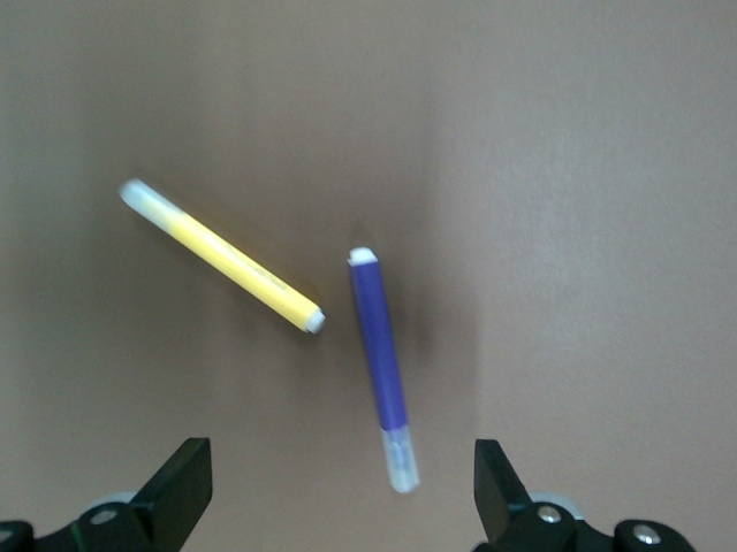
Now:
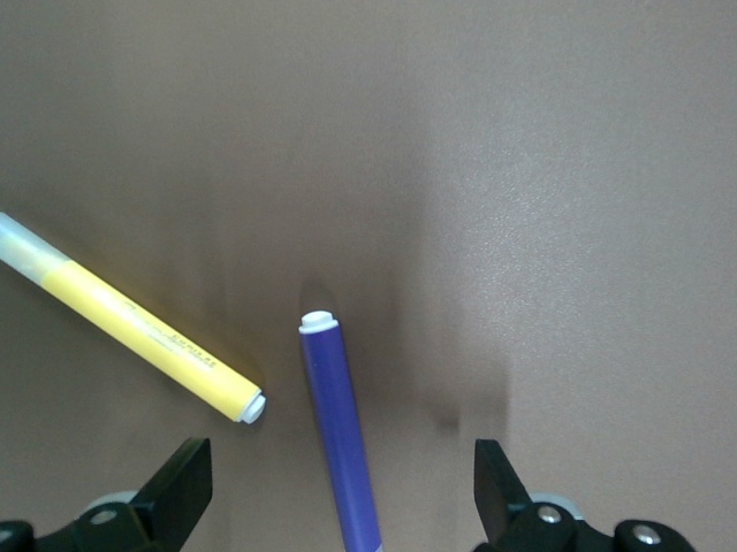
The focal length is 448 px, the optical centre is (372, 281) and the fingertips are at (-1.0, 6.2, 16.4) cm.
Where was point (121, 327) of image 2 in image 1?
[223, 262]
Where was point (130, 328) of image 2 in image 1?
[229, 263]
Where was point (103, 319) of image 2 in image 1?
[210, 257]
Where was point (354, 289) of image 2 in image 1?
[387, 231]
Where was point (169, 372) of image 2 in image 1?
[257, 294]
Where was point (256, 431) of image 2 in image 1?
[317, 341]
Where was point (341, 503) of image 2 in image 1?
[379, 395]
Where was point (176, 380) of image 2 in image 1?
[261, 300]
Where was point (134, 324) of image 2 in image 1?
[232, 261]
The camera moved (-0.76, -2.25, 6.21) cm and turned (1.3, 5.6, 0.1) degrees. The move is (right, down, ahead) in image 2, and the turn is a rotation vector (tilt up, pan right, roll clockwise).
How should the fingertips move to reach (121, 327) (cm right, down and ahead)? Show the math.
Match in image 1: (223, 262)
Lens distortion: small
With the camera's turn undone = (223, 262) rotated by (-1.3, -5.6, -0.1) degrees = (173, 272)
Parallax in y = 272 - 327 = -55 px
Pixels from centre = 272 - 281 = -9 px
Depth = (focal length · move down - pixels from centre · move ahead) / parallax = (448 · (-2.25) - (-9) · 6.21) / (-55) = (-1008 - (-55.89)) / (-55) = -952.11 / (-55) = 17.3 cm
Right of the camera = (x - centre x) · depth / focal length = (121 - 372) · 17.3 / 448 = -9.7 cm
Down from the camera = (y - centre y) · depth / focal length = (327 - 281) · 17.3 / 448 = 1.8 cm
From the fingertips = (right, down, depth) - fingertips = (-9.7, 1.8, 17.3) - (-1.0, 6.2, 16.4) = (-8.7, -4.4, 0.9) cm
Between the fingers? no
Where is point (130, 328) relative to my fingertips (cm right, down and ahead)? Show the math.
Match in image 1: (229, 263)
Lens distortion: small
With the camera's turn undone = (229, 263) rotated by (-1.3, -5.6, -0.1) degrees = (179, 273)
Parallax in y = 273 - 328 = -55 px
Pixels from centre = 273 - 281 = -8 px
Depth = (focal length · move down - pixels from centre · move ahead) / parallax = (448 · (-2.25) - (-8) · 6.21) / (-55) = (-1008 - (-49.68)) / (-55) = -958.32 / (-55) = 17.4 cm
Right of the camera = (x - centre x) · depth / focal length = (130 - 372) · 17.4 / 448 = -9.4 cm
Down from the camera = (y - centre y) · depth / focal length = (328 - 281) · 17.4 / 448 = 1.8 cm
From the fingertips = (right, down, depth) - fingertips = (-9.4, 1.8, 17.4) - (-1.0, 6.2, 16.4) = (-8.4, -4.4, 1.0) cm
Between the fingers? no
